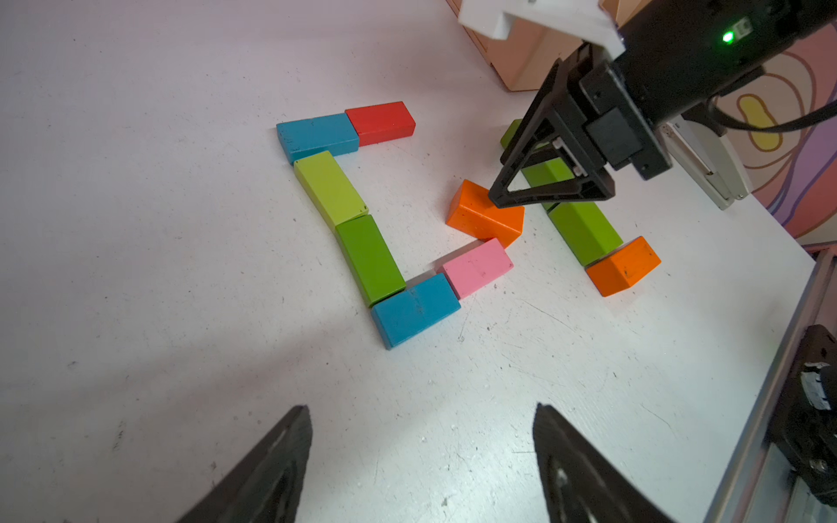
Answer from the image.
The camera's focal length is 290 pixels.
would 8 inches of forward travel leave the gripper short of the pink block seen at (484,264)
Format: JSON
Answer:
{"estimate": false}
Quick sanity check: is the orange block seen at (475,215) closer than 10 inches to the end effector tips? Format: JSON
Answer:
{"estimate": true}
How far should the hand move laterally to line up with the dark green block seen at (379,278)? Measure in inches. Format: JSON Positive means right.
Answer:
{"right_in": -1.1}
How far away along the pointing direction is the dark green block seen at (379,278) from the gripper fingertips? Measure in inches. Format: JSON
Answer:
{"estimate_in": 4.6}
Is the pink block seen at (484,264) on the left or right of the gripper as seen in the photo? Format: JSON
Answer:
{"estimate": "right"}
how far is the blue corner block seen at (425,303) in front of gripper along the direction its pointing
Measure in inches. Format: JSON
Answer:
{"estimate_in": 4.3}
